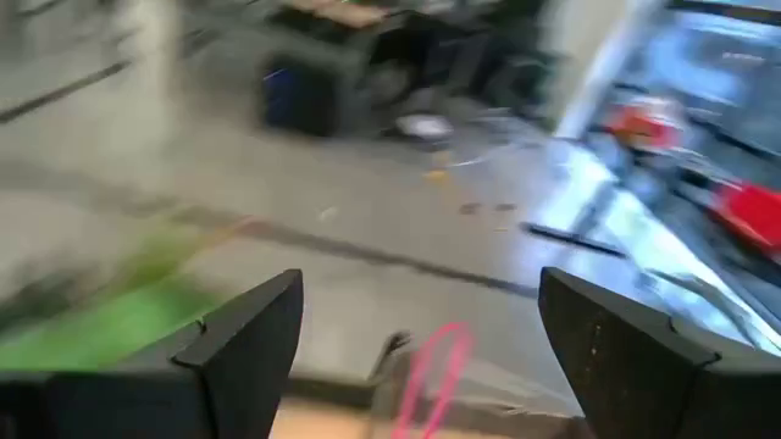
depth of the pink strap at (408, 400) Answer: approximately 0.355 m
Should the arm shift up or down, in the image from its camera, to be aimed at the pink strap at (408, 400)? Answer: down
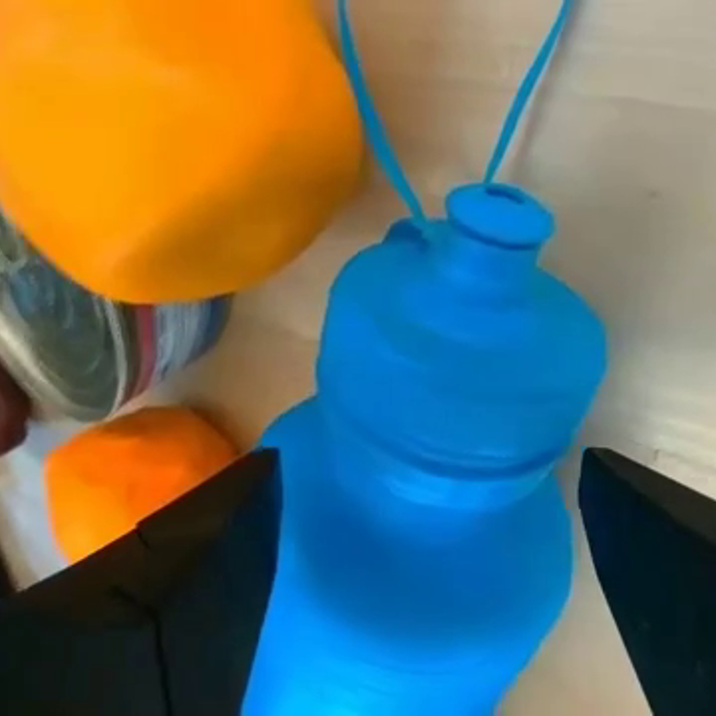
depth of the bottle at (422, 579) Answer: approximately 0.105 m
Should the arm shift up or down, in the image from its camera, to be aimed at the bottle at (422, 579)? Answer: down
